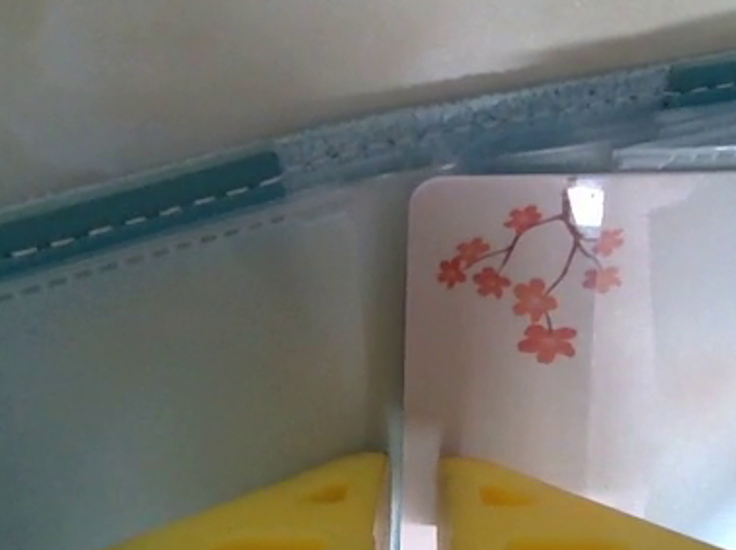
need to line the fingers up with the pale whitish credit card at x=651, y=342, which way, left or right?
Right.
If the hand keeps moving straight where it points, how far until the fingertips are level with the pale whitish credit card?
0.9 cm.
Looking at the wrist camera feed, what's the up/down separation between the pale whitish credit card and the gripper's pointing line?
1.6 cm up.
